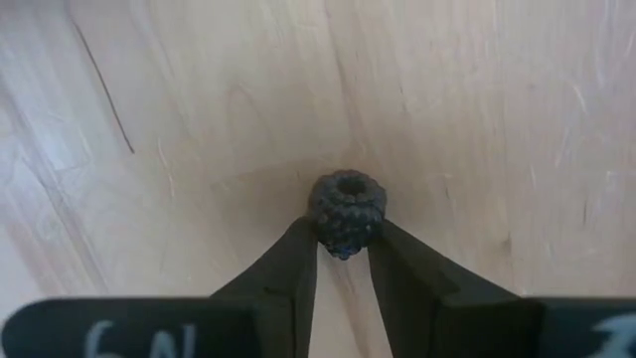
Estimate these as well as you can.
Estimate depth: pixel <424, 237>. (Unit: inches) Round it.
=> 4in from the camera.
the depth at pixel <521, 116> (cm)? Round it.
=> Depth: 10cm.
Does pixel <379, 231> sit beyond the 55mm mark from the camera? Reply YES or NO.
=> YES.
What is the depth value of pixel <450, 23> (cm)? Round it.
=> That's 9cm.
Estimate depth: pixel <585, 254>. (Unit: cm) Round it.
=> Around 11cm.
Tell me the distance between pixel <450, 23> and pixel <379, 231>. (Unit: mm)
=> My estimate is 62mm.
